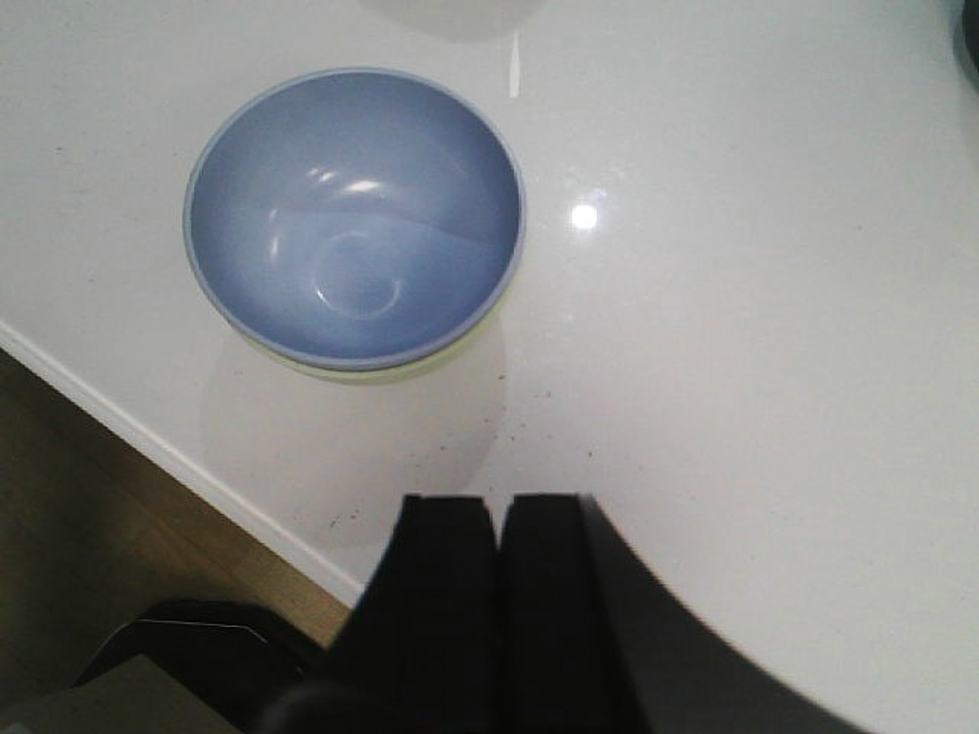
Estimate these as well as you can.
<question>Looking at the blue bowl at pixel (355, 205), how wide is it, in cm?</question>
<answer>Close to 13.3 cm.</answer>
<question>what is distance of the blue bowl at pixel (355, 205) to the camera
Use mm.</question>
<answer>The depth is 360 mm.</answer>
